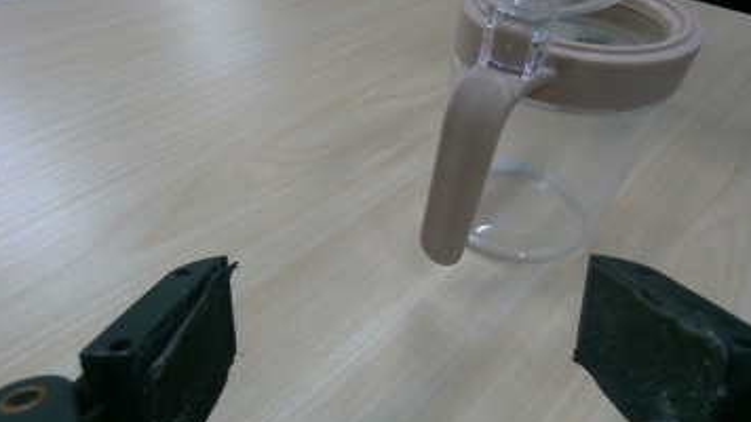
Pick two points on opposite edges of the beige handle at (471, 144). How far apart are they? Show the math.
Real size ≈ 6.3 cm
Edge pixels: (422, 240), (509, 73)
Size in pixels = sqrt((509 - 422)^2 + (240 - 73)^2) = 188 px
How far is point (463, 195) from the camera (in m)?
0.148
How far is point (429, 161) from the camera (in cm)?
24.9
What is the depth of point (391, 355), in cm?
17.0
